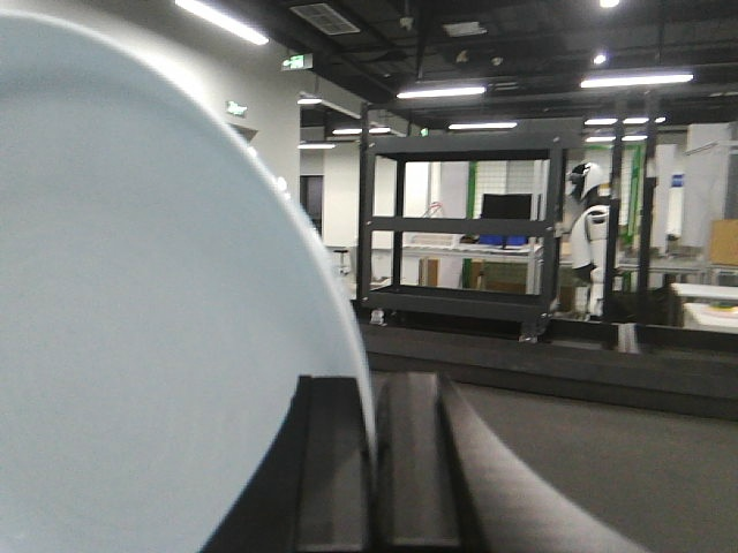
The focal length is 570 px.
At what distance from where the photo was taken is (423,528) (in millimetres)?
74

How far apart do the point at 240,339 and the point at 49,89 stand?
0.072 m

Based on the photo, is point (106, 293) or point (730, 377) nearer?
point (106, 293)

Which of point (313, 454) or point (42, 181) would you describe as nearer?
point (313, 454)

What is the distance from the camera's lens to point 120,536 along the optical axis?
143 millimetres

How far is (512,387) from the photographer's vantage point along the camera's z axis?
114.2cm

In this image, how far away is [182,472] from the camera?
0.467 ft

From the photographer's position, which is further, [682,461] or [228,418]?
[682,461]

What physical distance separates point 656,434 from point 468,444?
982 millimetres

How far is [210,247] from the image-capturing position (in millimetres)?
132

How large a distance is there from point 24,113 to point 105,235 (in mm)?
33

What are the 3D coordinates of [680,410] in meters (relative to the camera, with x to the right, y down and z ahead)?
(0.548, 0.270, 1.006)

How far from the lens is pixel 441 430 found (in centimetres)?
9.2

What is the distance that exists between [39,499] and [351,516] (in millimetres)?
112

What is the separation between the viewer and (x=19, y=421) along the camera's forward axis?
0.146 m

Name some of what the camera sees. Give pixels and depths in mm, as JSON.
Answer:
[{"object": "white plate", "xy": [138, 322], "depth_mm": 140}]

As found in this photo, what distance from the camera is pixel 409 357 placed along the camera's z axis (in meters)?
1.233

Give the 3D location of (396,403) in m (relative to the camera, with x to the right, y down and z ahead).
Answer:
(0.005, 0.025, 0.099)
